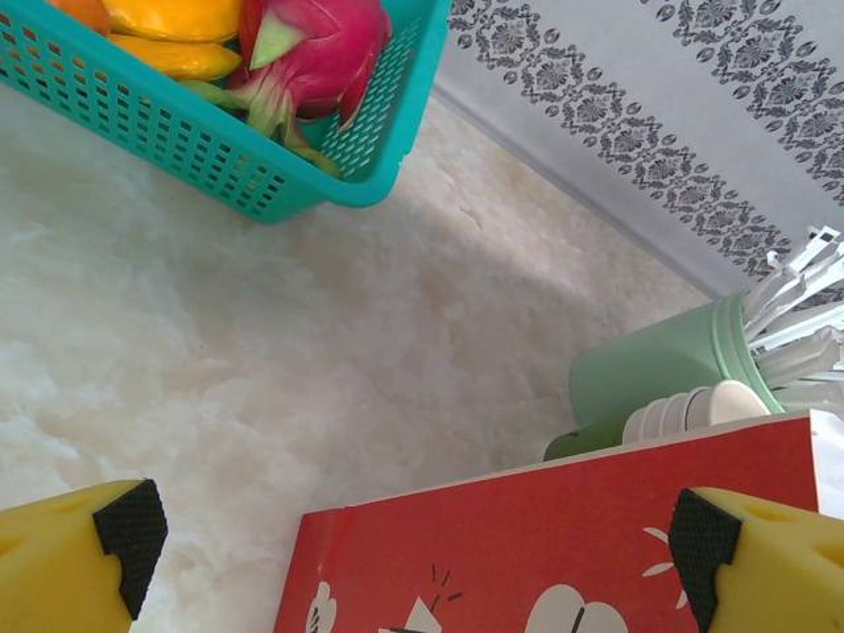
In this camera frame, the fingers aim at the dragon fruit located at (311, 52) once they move up.
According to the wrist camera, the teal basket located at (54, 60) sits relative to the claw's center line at 76 millimetres up.
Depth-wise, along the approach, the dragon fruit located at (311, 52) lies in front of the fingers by 295 millimetres.
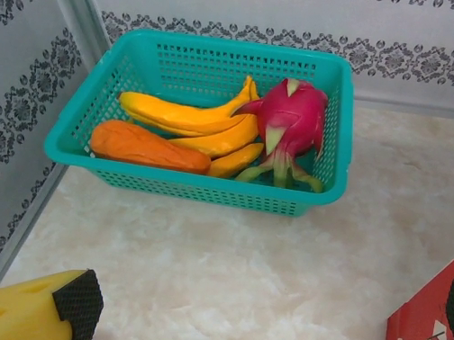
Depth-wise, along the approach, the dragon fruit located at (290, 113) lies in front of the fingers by 371 millimetres.
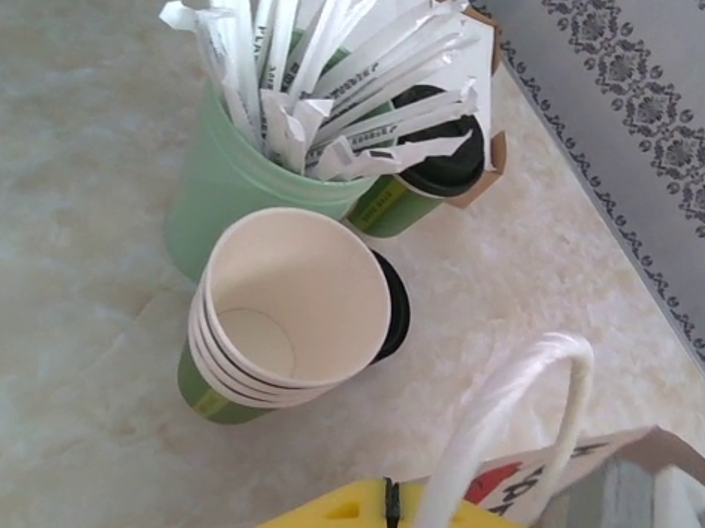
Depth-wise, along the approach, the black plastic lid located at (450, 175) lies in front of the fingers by 330 millimetres.
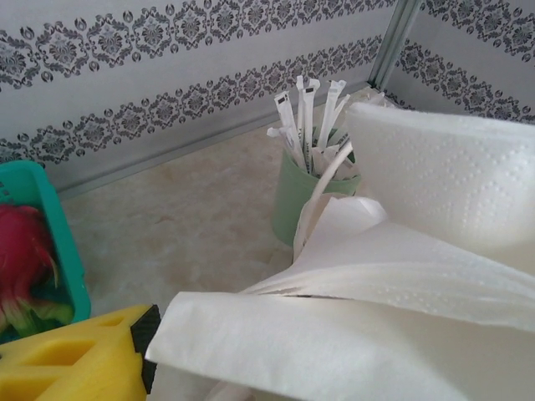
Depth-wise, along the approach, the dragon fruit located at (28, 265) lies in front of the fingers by 231 millimetres.
